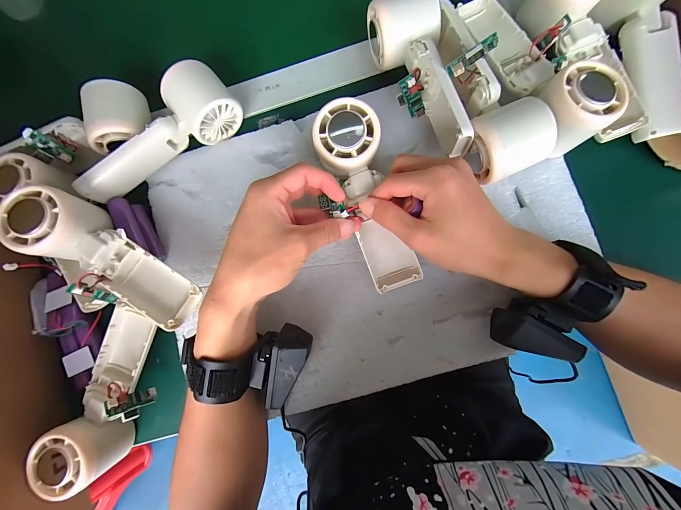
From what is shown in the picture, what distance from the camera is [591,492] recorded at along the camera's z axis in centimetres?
18.4

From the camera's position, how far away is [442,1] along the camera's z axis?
9.94 inches

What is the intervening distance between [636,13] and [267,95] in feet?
1.140

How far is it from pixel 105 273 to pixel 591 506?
0.389 m

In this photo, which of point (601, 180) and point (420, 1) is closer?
point (420, 1)

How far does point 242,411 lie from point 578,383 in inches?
43.74

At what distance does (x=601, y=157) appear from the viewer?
0.279 metres

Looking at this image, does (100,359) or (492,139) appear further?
(100,359)

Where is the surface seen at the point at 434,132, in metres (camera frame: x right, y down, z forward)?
(0.089, -0.116, 0.271)

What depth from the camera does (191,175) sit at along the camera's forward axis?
11.75 inches

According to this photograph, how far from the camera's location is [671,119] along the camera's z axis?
0.249 metres

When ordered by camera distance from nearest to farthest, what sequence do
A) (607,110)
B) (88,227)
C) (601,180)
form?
(607,110), (88,227), (601,180)

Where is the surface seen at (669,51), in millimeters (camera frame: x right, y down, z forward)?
(287, -178, 250)

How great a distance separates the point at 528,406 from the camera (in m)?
0.963

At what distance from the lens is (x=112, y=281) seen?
0.822 ft

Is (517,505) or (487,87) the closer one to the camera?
(517,505)

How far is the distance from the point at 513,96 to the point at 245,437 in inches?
14.51

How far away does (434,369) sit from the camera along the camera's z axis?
0.855 feet

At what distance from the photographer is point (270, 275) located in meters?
0.200

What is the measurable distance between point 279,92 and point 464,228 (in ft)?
0.814

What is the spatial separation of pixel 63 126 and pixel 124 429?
299 millimetres

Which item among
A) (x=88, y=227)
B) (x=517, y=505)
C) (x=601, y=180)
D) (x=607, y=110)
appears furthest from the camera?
(x=601, y=180)

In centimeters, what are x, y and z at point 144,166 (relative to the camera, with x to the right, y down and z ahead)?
(-19.4, -8.8, 28.3)
